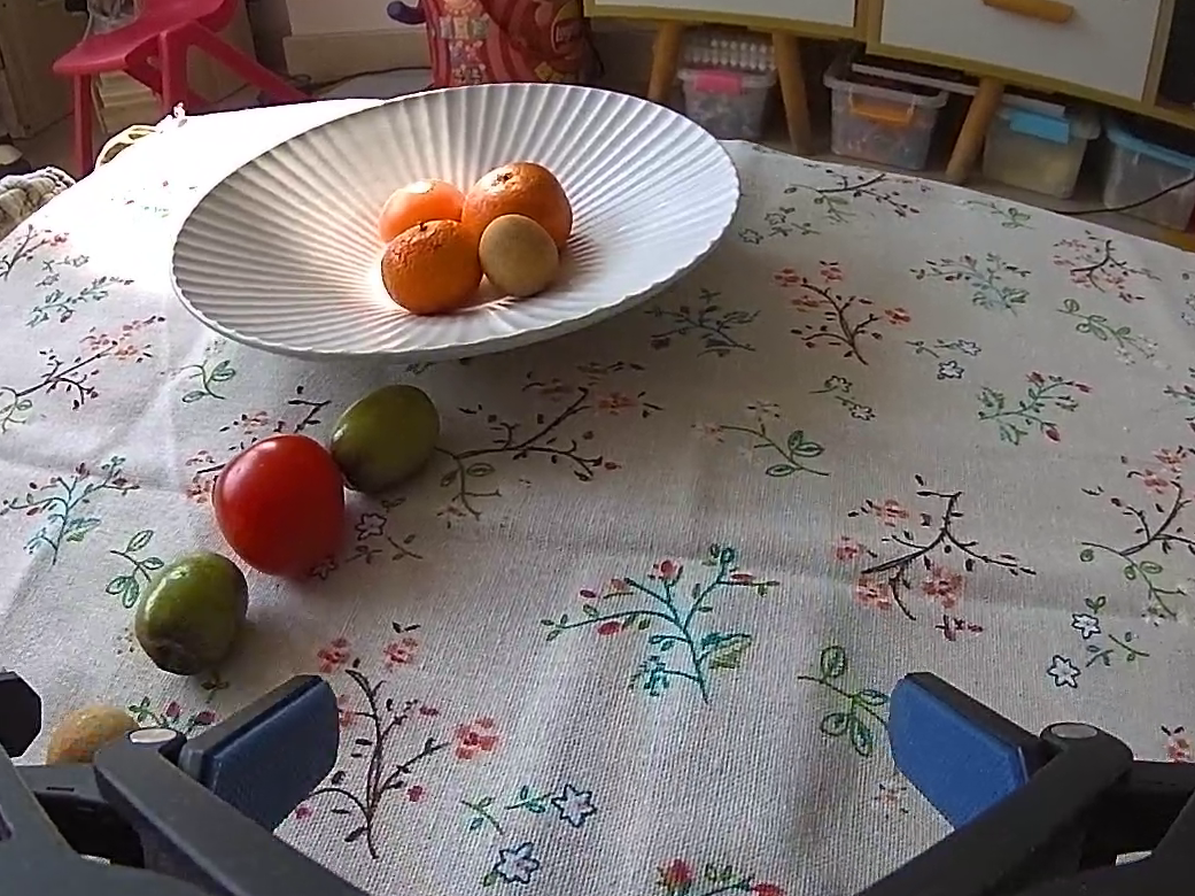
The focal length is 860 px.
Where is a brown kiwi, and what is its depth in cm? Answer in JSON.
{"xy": [520, 256], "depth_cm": 27.8}
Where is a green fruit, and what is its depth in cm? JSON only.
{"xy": [386, 438], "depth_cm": 23.2}
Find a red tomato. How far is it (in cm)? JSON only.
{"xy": [279, 503], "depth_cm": 21.0}
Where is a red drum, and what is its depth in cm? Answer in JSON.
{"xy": [495, 1], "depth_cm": 108.6}
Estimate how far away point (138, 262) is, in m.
0.349
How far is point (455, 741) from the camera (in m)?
0.186
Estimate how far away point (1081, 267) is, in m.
0.335
